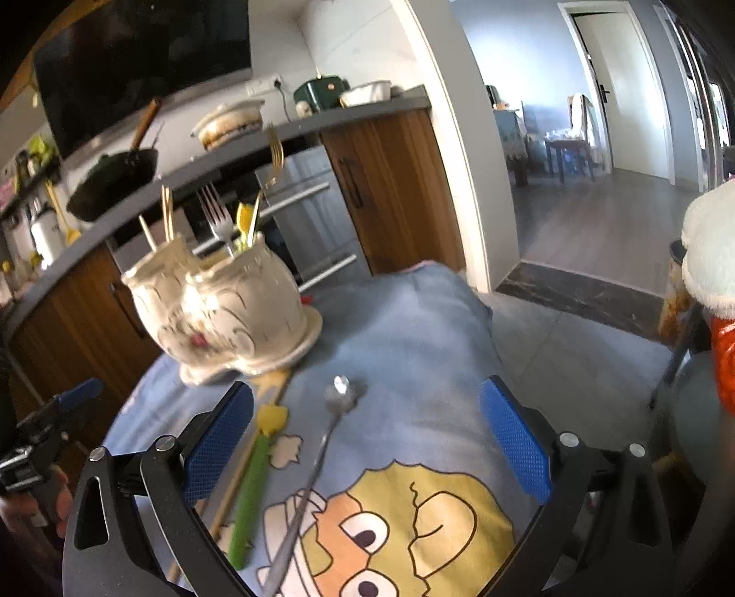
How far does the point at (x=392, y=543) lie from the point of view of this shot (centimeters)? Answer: The depth is 10.5 centimeters.
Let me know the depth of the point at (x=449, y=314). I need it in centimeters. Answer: Roughly 24.4 centimeters from the viewpoint.
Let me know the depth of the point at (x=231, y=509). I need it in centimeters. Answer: Depth: 14.0 centimeters.
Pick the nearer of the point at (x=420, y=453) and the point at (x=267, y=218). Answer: That's the point at (x=420, y=453).
